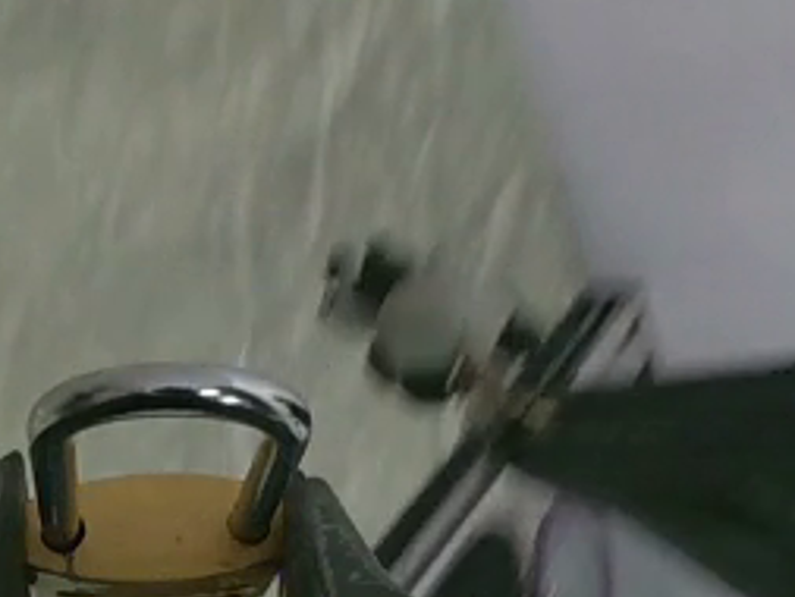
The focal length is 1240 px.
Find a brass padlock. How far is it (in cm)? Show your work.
Position in the image: (146, 545)
Opposite edges: (34, 489), (282, 496)
Size in pixels = sqrt((282 - 34)**2 + (496 - 489)**2) = 248 px
Actual size ~ 2.6 cm
Distance from the camera = focal length * actual size / size in pixels = 1240 * 2.6 / 248 = 13.0 cm
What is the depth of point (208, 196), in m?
0.47
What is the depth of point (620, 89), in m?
0.66
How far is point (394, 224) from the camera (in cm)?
55.5
